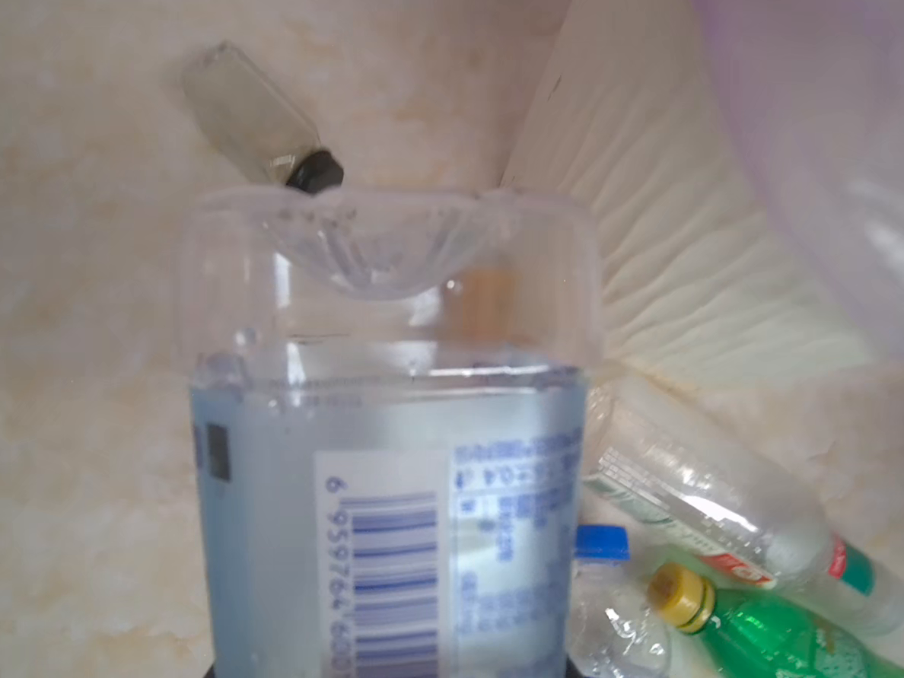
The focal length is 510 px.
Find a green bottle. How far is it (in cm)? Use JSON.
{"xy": [800, 669], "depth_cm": 25.4}
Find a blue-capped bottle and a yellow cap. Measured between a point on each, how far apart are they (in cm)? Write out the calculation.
Blue-capped bottle: pixel (618, 647), depth: about 25.4 cm
Yellow cap: pixel (679, 593), depth: about 27.1 cm
Difference across the image: about 4.4 cm
Depth difference = 27.1 - 25.4 = 1.7 cm
Total distance = sqrt(difference across the image^2 + depth difference^2) = sqrt(4.4^2 + 1.7^2) = 4.7 cm
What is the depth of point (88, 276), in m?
0.316
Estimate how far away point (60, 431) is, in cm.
29.5
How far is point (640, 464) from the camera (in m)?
0.266
